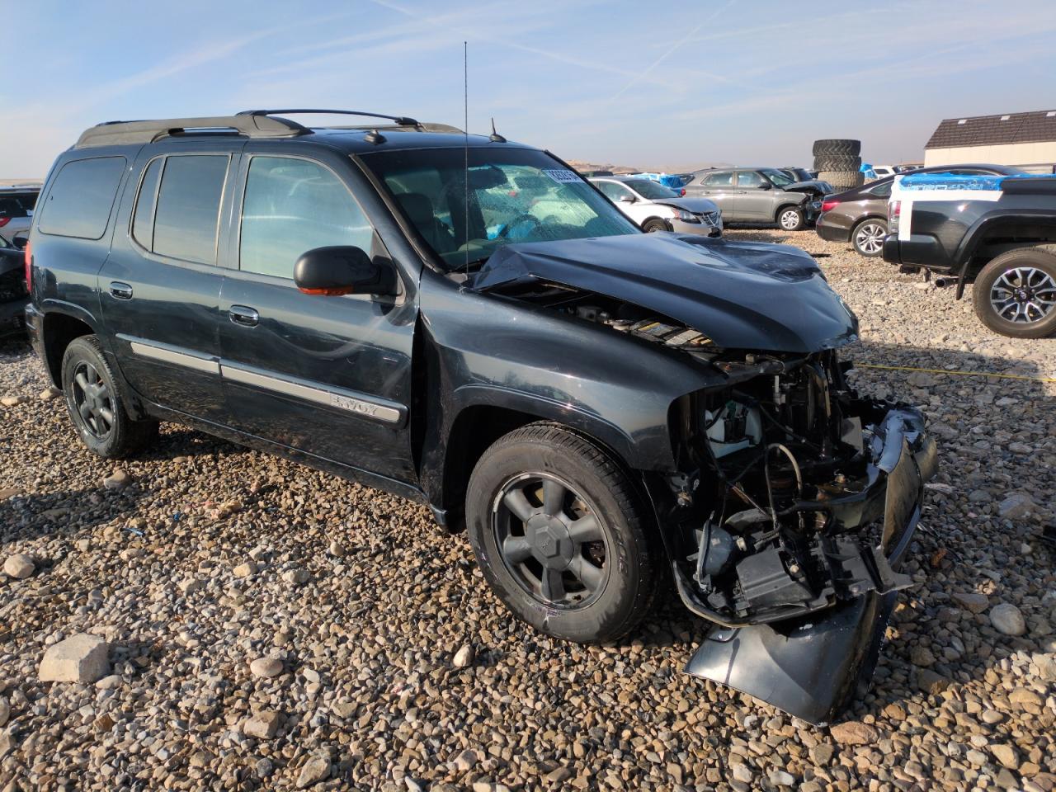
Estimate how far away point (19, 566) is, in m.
3.723
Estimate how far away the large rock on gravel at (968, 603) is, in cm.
320.5
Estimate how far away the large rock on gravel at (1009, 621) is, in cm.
305.5
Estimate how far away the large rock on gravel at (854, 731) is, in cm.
253.3
